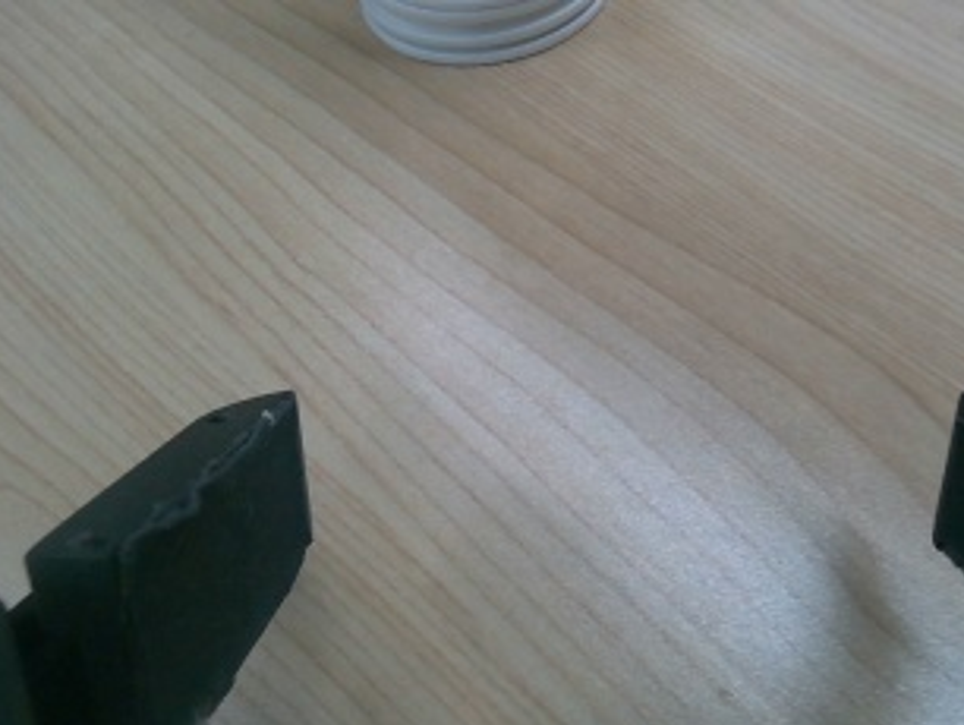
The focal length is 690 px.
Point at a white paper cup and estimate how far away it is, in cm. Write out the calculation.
Pixel: (455, 33)
Endpoints: (376, 33), (574, 33)
Apparent size = 574 - 376 = 198 px
Real size ≈ 5.5 cm
Distance = focal length · real size / apparent size = 690 · 5.5 / 198 = 19.2 cm
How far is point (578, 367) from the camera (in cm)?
13.6
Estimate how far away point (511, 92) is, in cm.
17.7
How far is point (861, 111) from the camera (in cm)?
16.5
